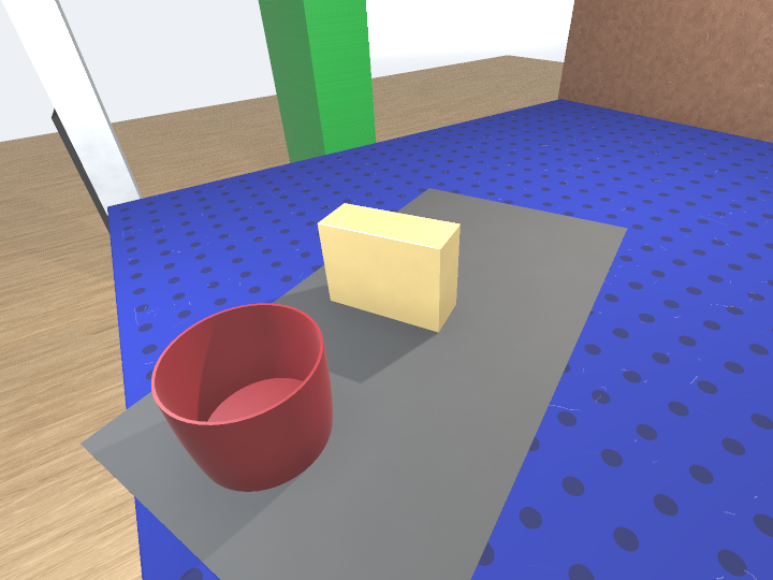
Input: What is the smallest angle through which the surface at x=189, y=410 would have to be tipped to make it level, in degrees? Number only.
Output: 86
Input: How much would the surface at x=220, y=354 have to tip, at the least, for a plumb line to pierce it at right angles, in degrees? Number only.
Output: 88
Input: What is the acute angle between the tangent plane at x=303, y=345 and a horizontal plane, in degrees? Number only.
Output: 88
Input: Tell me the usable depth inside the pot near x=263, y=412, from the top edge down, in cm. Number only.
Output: 9.1
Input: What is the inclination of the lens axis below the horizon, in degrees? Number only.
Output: 36
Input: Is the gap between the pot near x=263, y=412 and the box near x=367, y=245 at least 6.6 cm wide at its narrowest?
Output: yes
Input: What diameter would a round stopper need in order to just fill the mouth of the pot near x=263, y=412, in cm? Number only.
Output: 12.5
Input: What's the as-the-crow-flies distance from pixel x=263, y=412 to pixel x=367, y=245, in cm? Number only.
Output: 22.2
